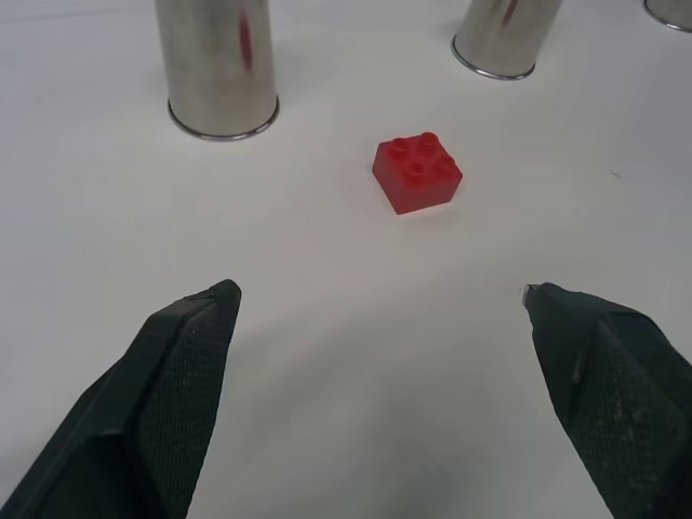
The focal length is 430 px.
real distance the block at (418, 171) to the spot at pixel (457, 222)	0.03 metres.
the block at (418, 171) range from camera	0.20 metres.
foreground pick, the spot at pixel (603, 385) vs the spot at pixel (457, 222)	The spot at pixel (603, 385).
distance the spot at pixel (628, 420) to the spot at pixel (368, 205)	0.16 metres.
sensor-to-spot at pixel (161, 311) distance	0.08 metres.
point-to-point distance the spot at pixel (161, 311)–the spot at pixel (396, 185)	0.15 metres.
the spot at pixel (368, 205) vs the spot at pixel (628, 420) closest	The spot at pixel (628, 420).
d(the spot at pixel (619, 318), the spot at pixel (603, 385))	0.01 metres.
